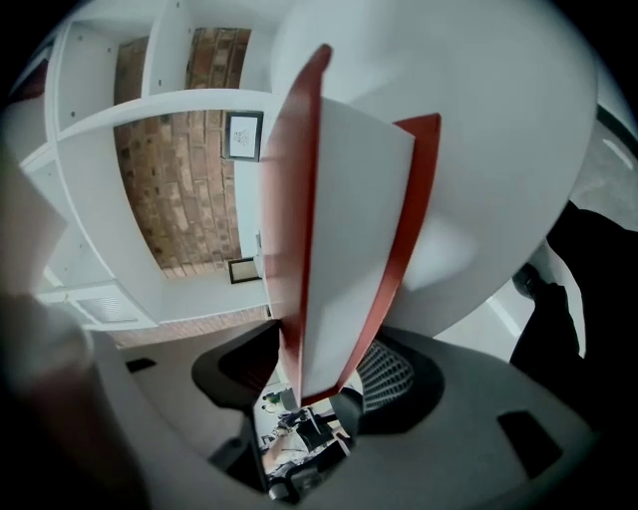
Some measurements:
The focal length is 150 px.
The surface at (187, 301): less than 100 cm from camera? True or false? true
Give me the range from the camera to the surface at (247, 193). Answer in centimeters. 51 cm.
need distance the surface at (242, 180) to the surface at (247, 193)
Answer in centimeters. ~5 cm
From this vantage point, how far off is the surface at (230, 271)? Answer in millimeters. I'd say 668 mm.
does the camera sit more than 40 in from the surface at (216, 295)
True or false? false
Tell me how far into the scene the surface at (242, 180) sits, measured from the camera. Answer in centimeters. It's 47 cm away.
